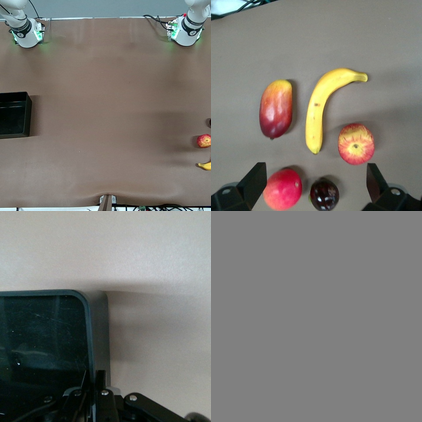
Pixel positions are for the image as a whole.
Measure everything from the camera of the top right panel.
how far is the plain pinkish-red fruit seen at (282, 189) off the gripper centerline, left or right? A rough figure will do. The side-to-side move that centers the gripper on the plain pinkish-red fruit seen at (282, 189) is 8 cm to the left.
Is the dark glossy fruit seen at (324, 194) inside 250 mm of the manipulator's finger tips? yes
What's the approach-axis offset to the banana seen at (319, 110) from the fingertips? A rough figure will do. For the fingertips to be even with the banana seen at (319, 110), the arm must advance 17 cm.
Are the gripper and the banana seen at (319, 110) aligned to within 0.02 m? no
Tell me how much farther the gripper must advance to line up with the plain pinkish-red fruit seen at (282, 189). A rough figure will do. The gripper's remaining advance to be level with the plain pinkish-red fruit seen at (282, 189) is 16 cm.
